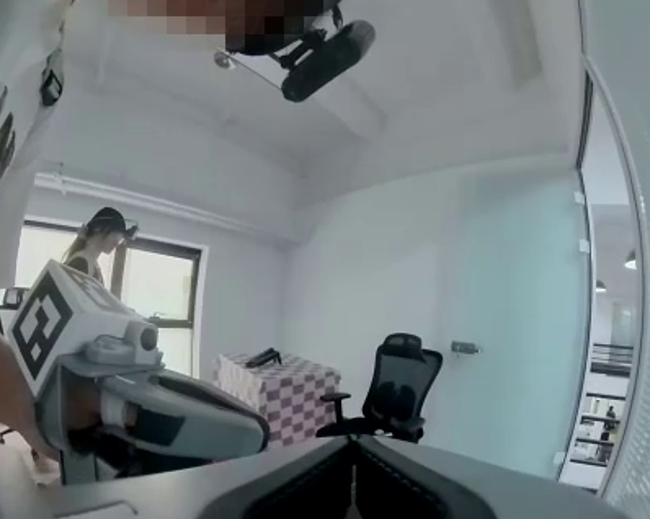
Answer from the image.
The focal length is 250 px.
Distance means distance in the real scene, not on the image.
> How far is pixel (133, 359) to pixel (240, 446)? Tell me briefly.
Just about 0.10 m.
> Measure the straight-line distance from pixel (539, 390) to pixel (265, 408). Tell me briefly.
About 1.78 m apart.
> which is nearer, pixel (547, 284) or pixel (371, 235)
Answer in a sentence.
That would be pixel (547, 284).
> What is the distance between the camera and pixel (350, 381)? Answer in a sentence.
The depth is 2.16 m.
